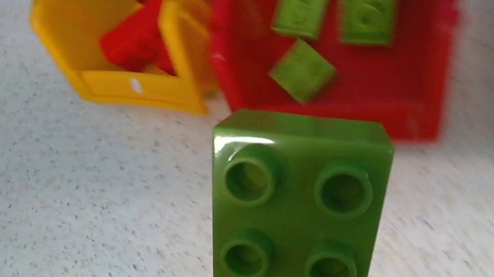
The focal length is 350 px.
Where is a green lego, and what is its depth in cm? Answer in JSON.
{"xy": [300, 180], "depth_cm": 5.9}
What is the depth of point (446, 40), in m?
0.149
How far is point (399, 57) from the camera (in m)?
0.223
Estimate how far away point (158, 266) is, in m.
0.280
